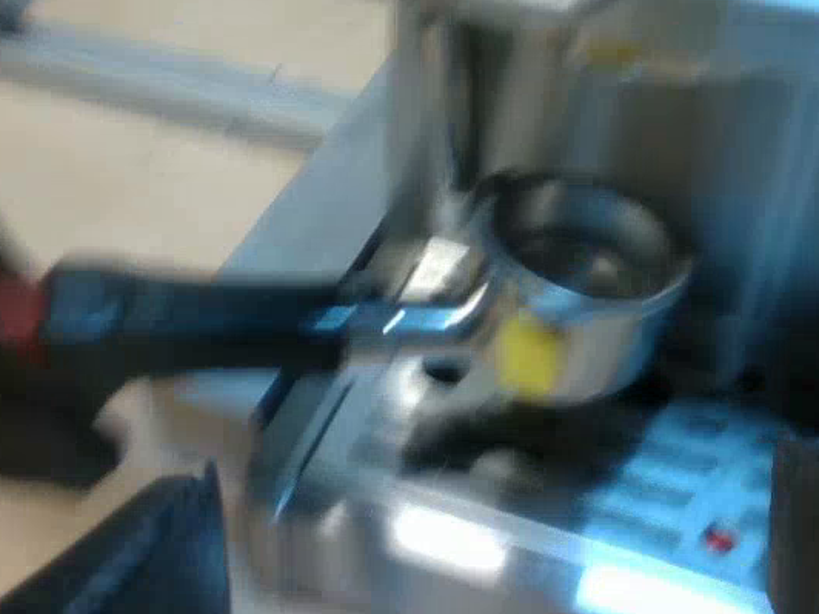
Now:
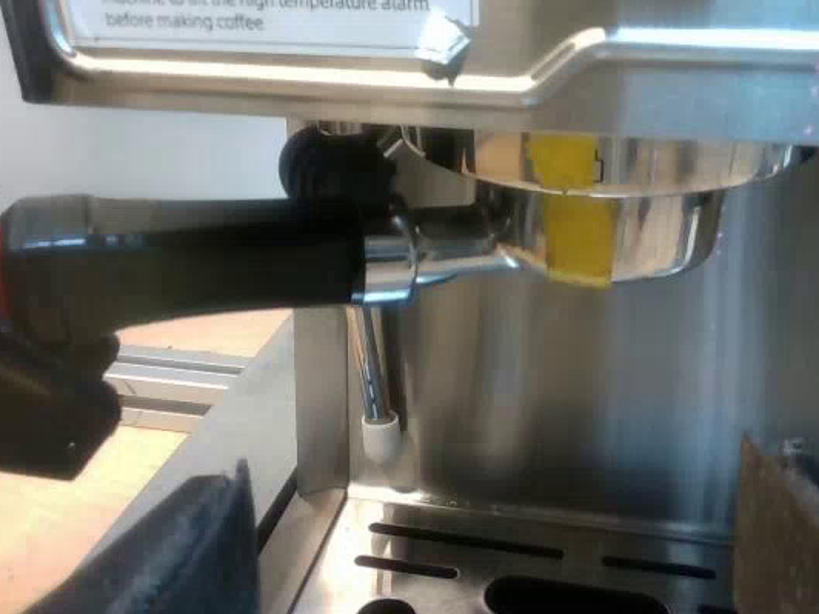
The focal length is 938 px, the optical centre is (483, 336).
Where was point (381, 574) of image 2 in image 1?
hidden
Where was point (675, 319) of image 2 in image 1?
[729, 131]
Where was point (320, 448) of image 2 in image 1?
[405, 206]
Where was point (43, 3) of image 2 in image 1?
out of view
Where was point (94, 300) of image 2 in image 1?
moved
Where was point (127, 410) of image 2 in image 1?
[240, 135]
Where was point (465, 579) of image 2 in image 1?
hidden
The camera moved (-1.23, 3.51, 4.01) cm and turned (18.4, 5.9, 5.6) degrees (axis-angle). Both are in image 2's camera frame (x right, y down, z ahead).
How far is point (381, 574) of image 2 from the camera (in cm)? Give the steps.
Match in image 1: hidden, so can't triangulate
Depth ≈ 30.0 cm
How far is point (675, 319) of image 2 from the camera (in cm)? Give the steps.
Match in image 1: (729, 131)
Lens distortion: small
With the camera's turn undone = (729, 131) rotated by (-18.4, -5.9, -5.6) degrees = (618, 419)
Disparity in y = 419 − 319 = 100 px
Pixels from centre = 419 − 336 = 83 px
Depth = (focal length × move down − pixels from centre × move ahead) / disparity = (938 × 3.51 − 83 × 4.01) / 100 = (3292.38 − 332.83) / 100 = 2959.55 / 100 = 29.6 cm
